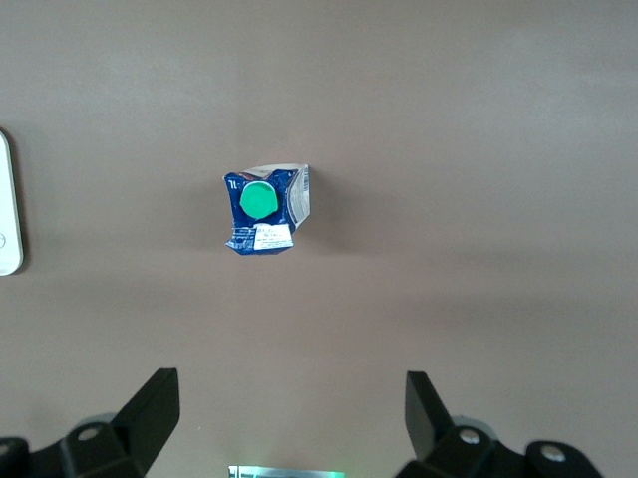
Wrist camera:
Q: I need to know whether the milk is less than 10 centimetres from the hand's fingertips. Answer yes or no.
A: No
